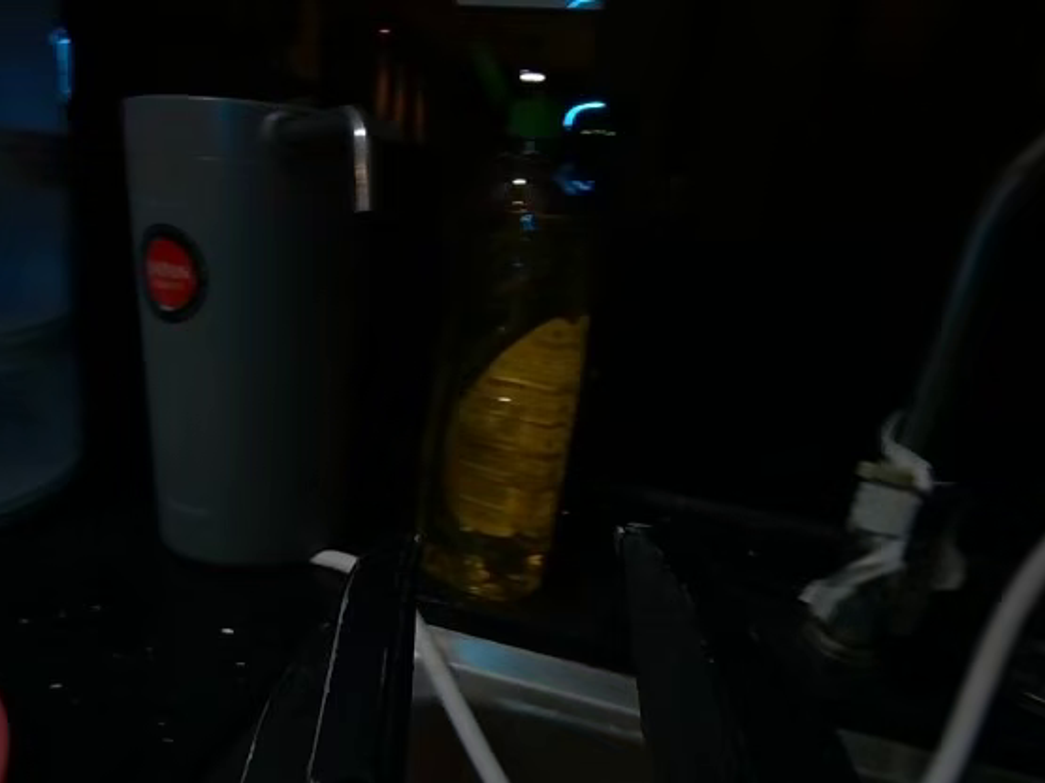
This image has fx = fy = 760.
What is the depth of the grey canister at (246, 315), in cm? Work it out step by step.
Actual size ≈ 23.4 cm
Edge pixels: (246, 102), (246, 563)
Size in pixels = 563 - 102 = 461 px
Depth = focal length * actual size / size in pixels = 760 * 23.4 / 461 = 38.6 cm
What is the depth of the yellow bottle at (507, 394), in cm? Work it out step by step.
Actual size ≈ 23.5 cm
Edge pixels: (471, 594), (550, 165)
Size in pixels = sqrt((550 - 471)^2 + (594 - 165)^2) = 436 px
Depth = focal length * actual size / size in pixels = 760 * 23.5 / 436 = 41.0 cm
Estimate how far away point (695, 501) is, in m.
0.449
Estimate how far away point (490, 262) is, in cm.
39.4
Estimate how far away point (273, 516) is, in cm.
41.6
